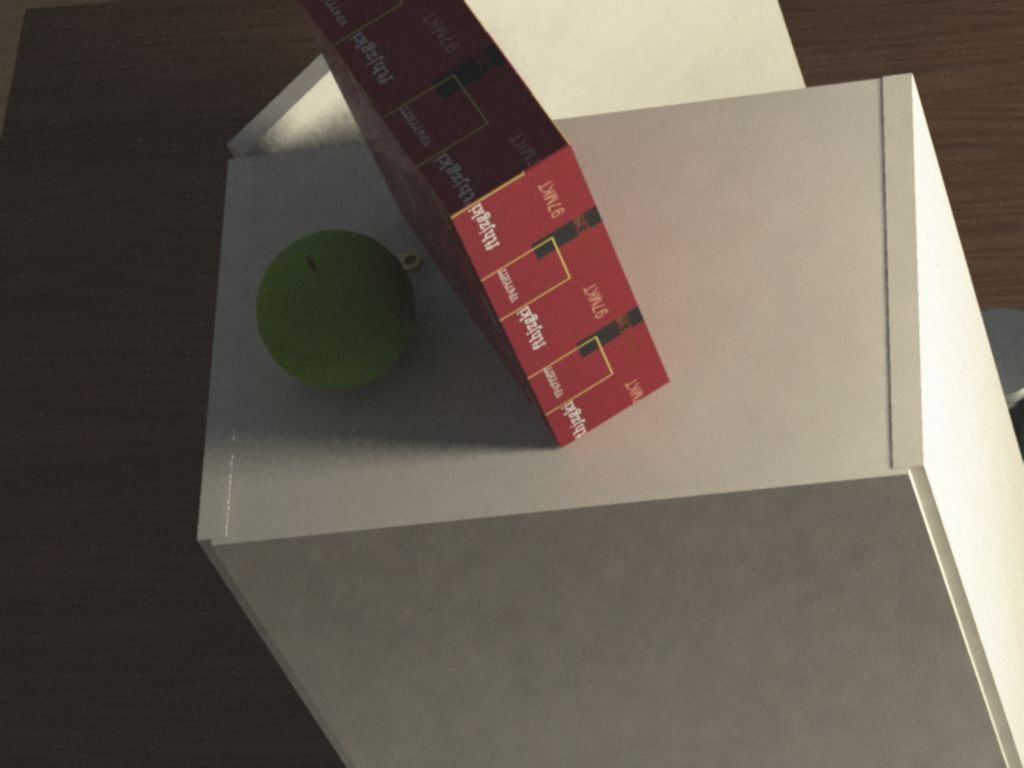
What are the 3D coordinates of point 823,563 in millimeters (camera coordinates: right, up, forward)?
(151, -87, 1874)

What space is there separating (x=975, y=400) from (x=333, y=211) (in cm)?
35.4

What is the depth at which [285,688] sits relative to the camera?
2583 mm

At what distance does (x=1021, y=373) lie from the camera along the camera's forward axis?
243.7cm

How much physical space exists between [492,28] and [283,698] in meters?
0.648

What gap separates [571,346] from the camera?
1798mm

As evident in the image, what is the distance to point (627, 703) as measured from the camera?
200.6cm

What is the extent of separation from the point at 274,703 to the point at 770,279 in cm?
80.4

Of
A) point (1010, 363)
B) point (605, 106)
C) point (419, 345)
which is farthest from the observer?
point (1010, 363)

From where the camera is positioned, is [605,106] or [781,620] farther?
[605,106]

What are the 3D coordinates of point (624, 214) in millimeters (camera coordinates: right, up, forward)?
(56, 84, 1916)

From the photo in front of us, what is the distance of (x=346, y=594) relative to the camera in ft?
6.281

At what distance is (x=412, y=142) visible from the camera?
171.5cm

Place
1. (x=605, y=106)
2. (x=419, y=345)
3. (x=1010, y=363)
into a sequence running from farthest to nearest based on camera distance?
(x=1010, y=363) > (x=605, y=106) > (x=419, y=345)

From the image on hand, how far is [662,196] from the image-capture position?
75.44 inches

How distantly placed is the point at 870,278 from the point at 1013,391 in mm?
592

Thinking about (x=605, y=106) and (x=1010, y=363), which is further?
(x=1010, y=363)

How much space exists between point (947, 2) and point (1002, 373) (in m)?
0.399

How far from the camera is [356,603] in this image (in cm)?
192.2

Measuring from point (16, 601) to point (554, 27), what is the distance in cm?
74.1

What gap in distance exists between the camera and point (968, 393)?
200.5 centimetres

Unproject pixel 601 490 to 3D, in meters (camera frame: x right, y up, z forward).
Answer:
(0.042, -0.050, 1.836)
